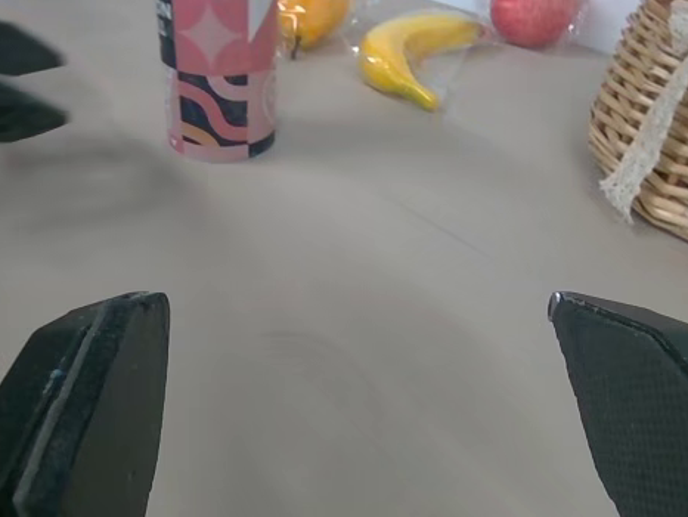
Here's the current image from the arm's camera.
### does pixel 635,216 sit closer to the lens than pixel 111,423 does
Nope

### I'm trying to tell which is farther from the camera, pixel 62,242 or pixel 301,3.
Pixel 301,3.

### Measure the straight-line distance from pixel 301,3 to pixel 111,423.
My estimate is 477 millimetres.

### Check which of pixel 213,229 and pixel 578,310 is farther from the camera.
The more distant is pixel 213,229.

